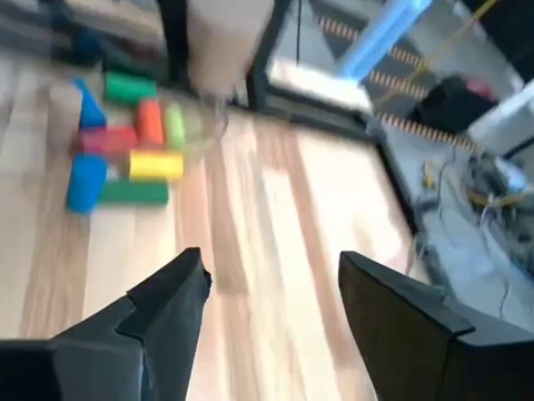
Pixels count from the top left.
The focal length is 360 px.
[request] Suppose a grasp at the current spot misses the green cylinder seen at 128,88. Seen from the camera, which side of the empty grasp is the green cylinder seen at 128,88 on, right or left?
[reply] left
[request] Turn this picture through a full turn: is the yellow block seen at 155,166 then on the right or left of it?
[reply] left
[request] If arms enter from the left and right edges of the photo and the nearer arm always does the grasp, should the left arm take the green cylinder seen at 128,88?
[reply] yes
